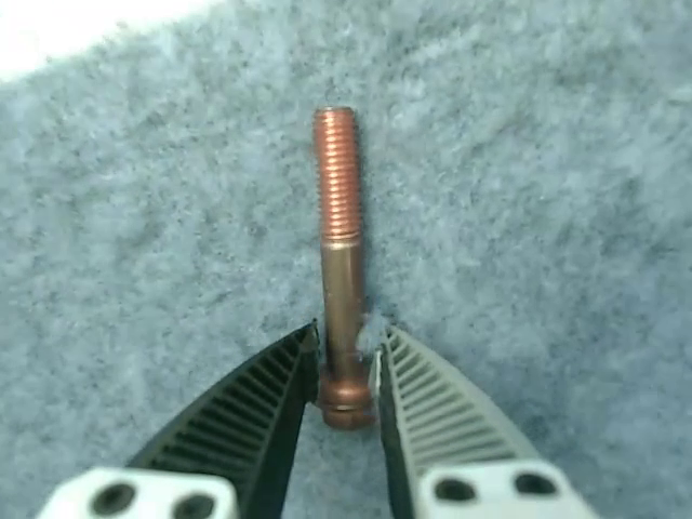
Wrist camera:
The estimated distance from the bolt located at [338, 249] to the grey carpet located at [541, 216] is 5 centimetres.
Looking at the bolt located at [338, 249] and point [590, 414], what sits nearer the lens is the bolt located at [338, 249].
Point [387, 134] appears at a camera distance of 11 centimetres.
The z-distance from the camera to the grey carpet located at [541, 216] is 11 centimetres.
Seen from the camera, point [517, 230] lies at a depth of 11 centimetres.
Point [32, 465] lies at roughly 15 centimetres from the camera.
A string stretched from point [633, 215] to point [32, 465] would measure 18 centimetres.
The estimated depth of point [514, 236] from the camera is 11 centimetres.
